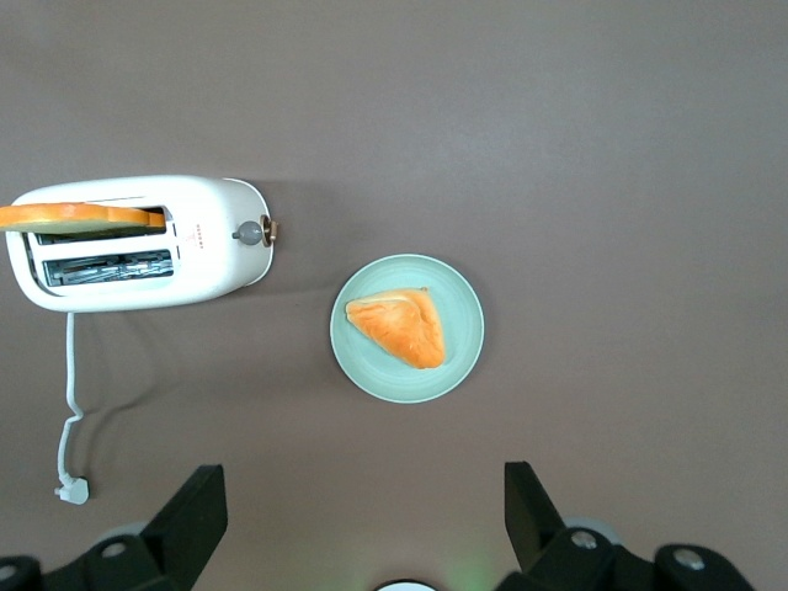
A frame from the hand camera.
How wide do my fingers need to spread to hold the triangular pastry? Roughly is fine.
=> Roughly 95 mm
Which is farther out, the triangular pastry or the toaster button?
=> The triangular pastry
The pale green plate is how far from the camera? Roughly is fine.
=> Roughly 621 mm
